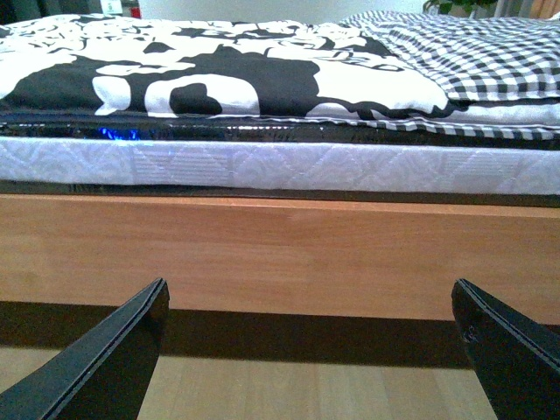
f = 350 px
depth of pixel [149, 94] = 14 inches.
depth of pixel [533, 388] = 3 inches.
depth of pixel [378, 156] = 14 inches.
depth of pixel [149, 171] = 14 inches.
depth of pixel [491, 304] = 3 inches.
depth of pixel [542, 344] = 3 inches.
